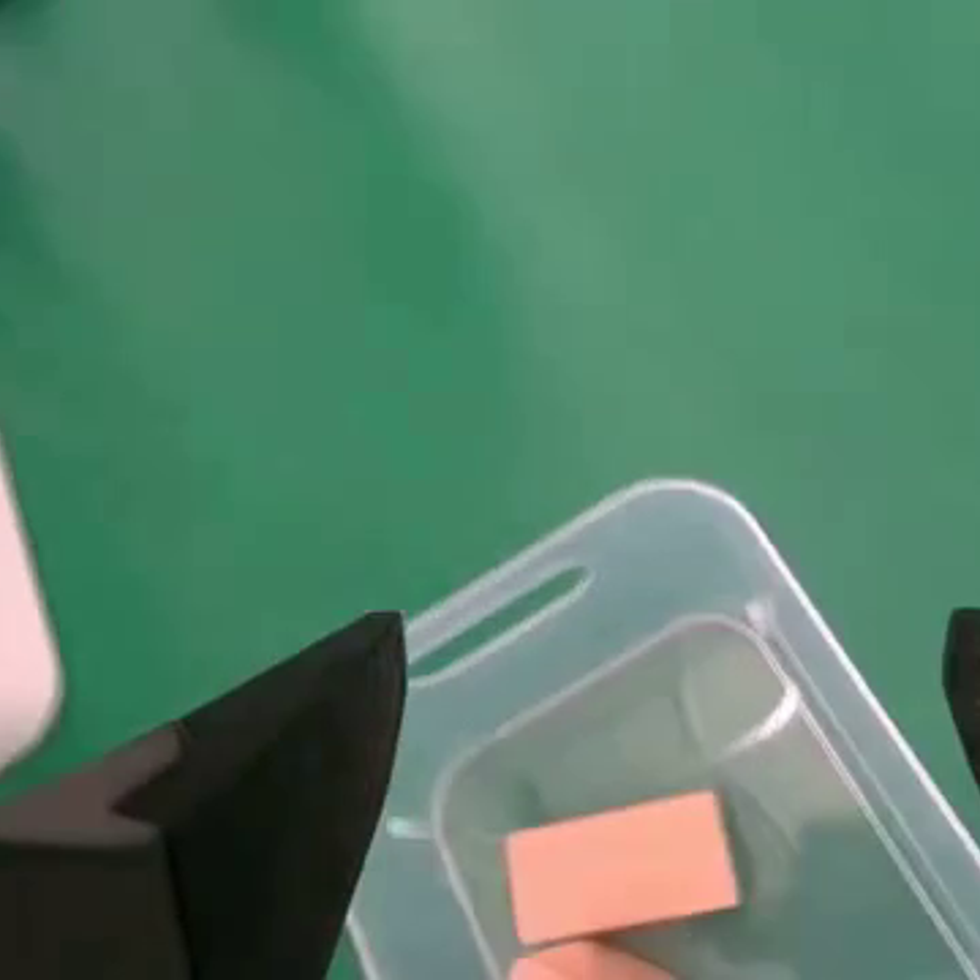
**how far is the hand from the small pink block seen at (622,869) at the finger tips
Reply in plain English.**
Measured at the fingertips, my distance to the small pink block seen at (622,869) is 153 millimeters.

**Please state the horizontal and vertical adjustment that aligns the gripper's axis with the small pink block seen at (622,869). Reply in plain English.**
In the end effector's frame, pointing the fingers straight at the small pink block seen at (622,869) calls for a shift of 1 millimeter left and 123 millimeters down.

